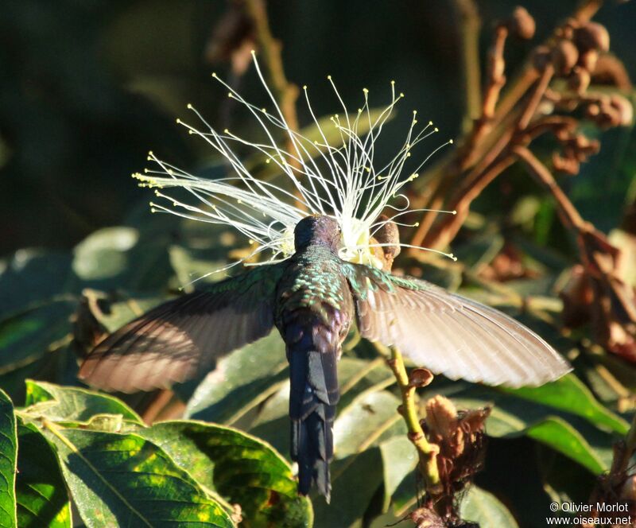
In camera coordinates, the brown twig at pixel 414,421 has a depth of 48.1 cm.
Measured from the camera, the white flower at pixel 304,174 is 66.6 cm away.
The segment joining the green leaf at pixel 573,402 and the white flower at pixel 304,174 has a length of 15.6 cm.
The estimated depth of the green leaf at pixel 573,402 from the camera is 59.4 cm.
